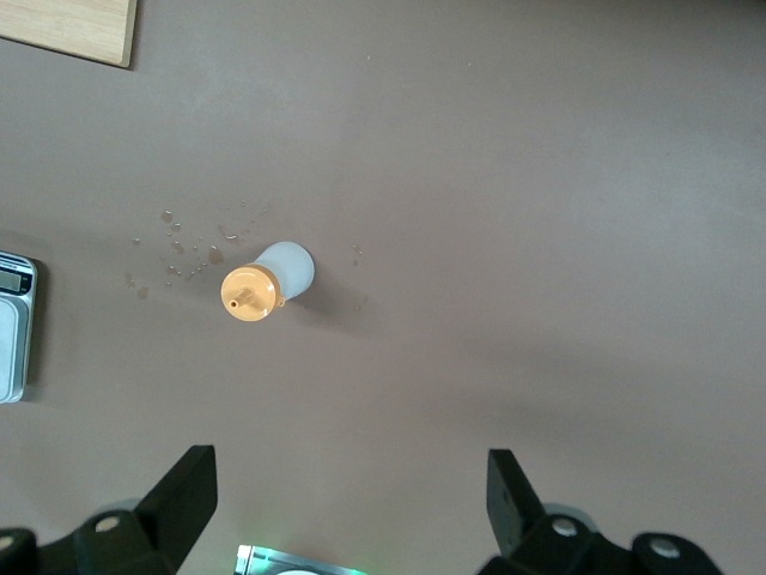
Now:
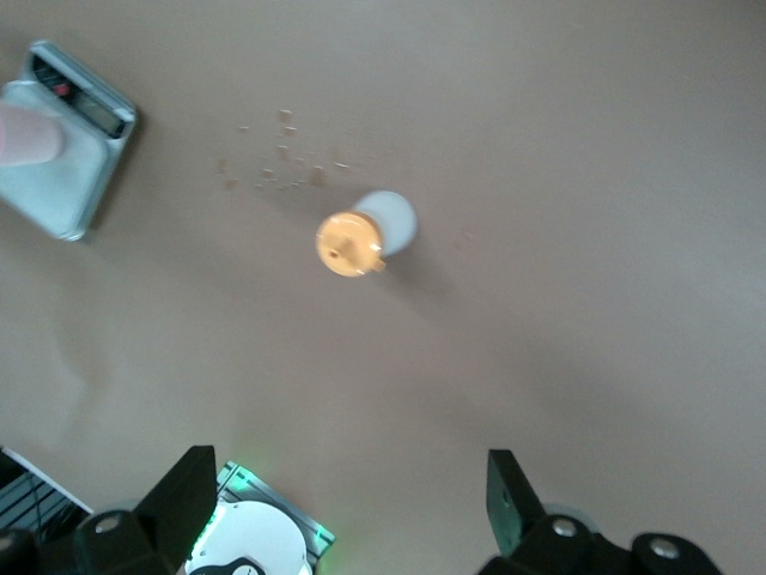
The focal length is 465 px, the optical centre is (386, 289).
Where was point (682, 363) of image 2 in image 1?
[577, 281]
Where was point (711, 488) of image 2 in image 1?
[651, 374]
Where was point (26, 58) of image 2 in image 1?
out of view
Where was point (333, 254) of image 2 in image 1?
[233, 304]
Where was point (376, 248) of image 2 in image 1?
[272, 287]
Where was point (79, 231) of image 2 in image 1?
[18, 391]
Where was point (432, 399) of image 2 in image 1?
[394, 403]
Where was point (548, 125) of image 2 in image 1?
[382, 138]
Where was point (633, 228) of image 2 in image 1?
[485, 190]
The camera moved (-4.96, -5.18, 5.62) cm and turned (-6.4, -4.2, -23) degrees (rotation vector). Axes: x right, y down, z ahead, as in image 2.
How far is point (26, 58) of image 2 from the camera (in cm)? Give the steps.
Match in image 1: out of view, so can't triangulate
Depth by eye: about 57.2 cm
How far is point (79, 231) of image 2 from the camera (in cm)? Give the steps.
Match in image 1: (18, 391)
Lens distortion: small
Without the rotation = (18, 391) rotated by (6.4, 4.2, 23) degrees = (70, 199)
Shift in y = 199 - 231 = -32 px
Pixels from centre = 199 - 289 = -90 px
Depth = (focal length * move down - pixels from centre * move ahead) / shift = (465 * (-5.18) - (-90) * 5.62) / (-32) = (-2408.7 - (-505.8)) / (-32) = -1902.9 / (-32) = 59.5 cm
